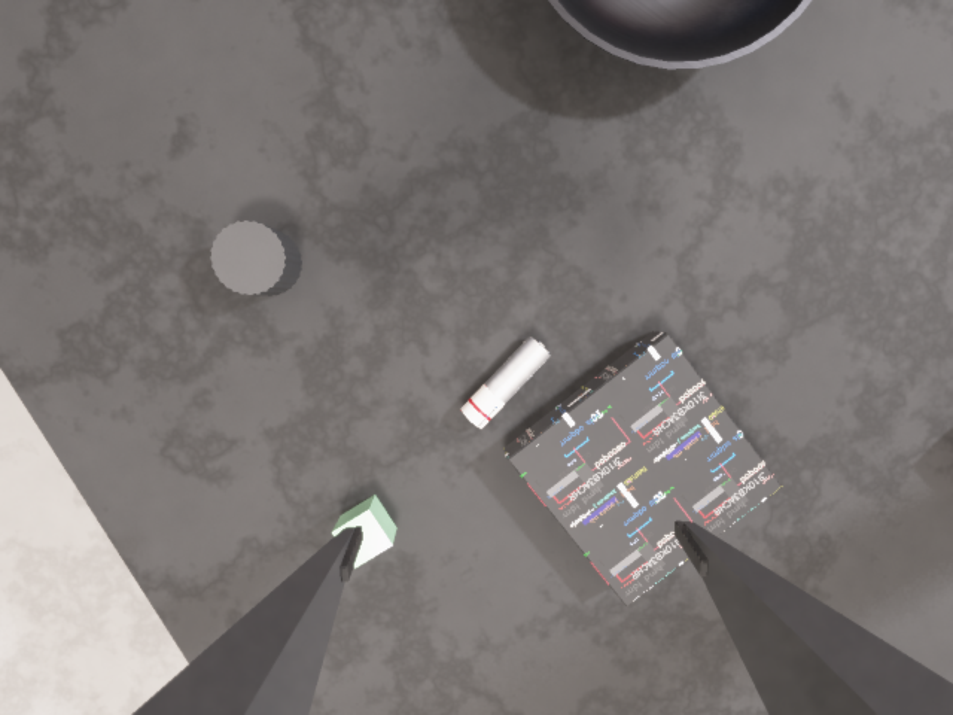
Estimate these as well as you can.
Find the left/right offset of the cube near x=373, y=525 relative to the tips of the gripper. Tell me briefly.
Best guess: 2.4 in left.
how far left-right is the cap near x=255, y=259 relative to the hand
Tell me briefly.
Approximately 4.3 in left.
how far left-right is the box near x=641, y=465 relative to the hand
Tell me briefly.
Maybe 2.7 in right.
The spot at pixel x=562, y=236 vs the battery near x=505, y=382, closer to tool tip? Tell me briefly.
I'd say the battery near x=505, y=382.
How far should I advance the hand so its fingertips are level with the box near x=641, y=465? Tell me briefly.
Around 4.4 in forward.
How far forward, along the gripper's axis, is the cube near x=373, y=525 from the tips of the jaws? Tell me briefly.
About 4.0 in.
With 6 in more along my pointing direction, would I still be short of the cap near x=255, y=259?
No
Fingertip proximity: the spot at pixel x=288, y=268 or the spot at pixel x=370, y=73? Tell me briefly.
The spot at pixel x=288, y=268.
